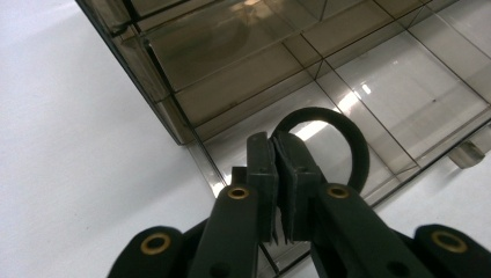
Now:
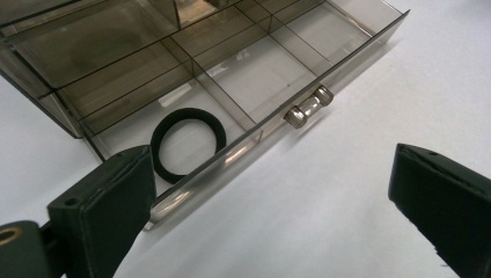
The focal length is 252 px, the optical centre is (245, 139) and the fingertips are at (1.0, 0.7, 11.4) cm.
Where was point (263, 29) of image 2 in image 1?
[402, 24]
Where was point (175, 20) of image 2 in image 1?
[320, 12]
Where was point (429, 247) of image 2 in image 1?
out of view
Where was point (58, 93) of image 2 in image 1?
[176, 96]
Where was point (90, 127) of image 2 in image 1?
[198, 134]
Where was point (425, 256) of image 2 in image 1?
out of view
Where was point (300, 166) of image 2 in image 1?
[456, 216]
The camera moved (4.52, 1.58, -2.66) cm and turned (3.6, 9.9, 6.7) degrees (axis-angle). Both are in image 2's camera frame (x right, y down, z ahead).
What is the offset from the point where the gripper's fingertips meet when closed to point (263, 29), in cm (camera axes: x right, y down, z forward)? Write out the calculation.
In image 1: (402, 24)
Lens distortion: small
With the camera's turn undone = (402, 24) rotated by (-3.6, -9.9, -6.7) degrees = (332, 38)
Shift in x = 332 − 263 = 69 px
Pixels from centre = 332 − 245 = 87 px
Depth = (focal length × move right − pixels from centre × move ahead) ÷ shift = (252 × 4.52 − 87 × (-2.66)) ÷ 69 = (1139.04 − (-231.42)) ÷ 69 = 1370.46 ÷ 69 = 19.9 cm
Right of the camera = (x − centre x) × depth ÷ focal length = (263 − 245) × 19.9 ÷ 252 = 1.4 cm
Down from the camera = (y − centre y) × depth ÷ focal length = (29 − 139) × 19.9 ÷ 252 = -8.7 cm
From the fingertips = (right, down, depth) − fingertips = (1.4, -8.7, 19.9) − (1.0, 0.7, 11.4) = (0.4, -9.4, 8.5) cm
Would the fingertips close on that exact spot? no
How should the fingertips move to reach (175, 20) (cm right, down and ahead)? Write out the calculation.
In image 1: (320, 12)
Lens distortion: small
With the camera's turn undone = (320, 12) rotated by (-3.6, -9.9, -6.7) degrees = (260, 30)
Shift in x = 260 − 175 = 85 px
Pixels from centre = 260 − 245 = 15 px
Depth = (focal length × move right − pixels from centre × move ahead) ÷ shift = (252 × 4.52 − 15 × (-2.66)) ÷ 85 = (1139.04 − (-39.9)) ÷ 85 = 1178.94 ÷ 85 = 13.9 cm
Right of the camera = (x − centre x) × depth ÷ focal length = (175 − 245) × 13.9 ÷ 252 = -3.9 cm
Down from the camera = (y − centre y) × depth ÷ focal length = (20 − 139) × 13.9 ÷ 252 = -6.6 cm
From the fingertips = (right, down, depth) − fingertips = (-3.9, -6.6, 13.9) − (1.0, 0.7, 11.4) = (-4.9, -7.3, 2.5) cm
Would the fingertips close on that exact spot? no
